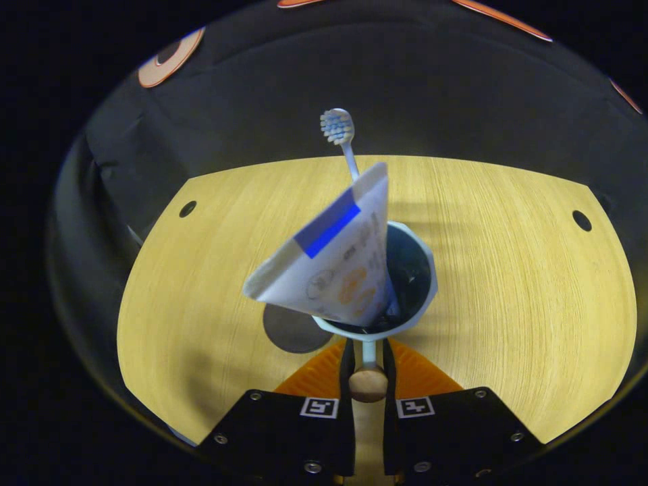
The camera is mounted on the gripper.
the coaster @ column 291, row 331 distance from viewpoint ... 21.6 centimeters
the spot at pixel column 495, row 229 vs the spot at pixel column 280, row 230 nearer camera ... The spot at pixel column 495, row 229
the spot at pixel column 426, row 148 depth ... 30.0 centimeters
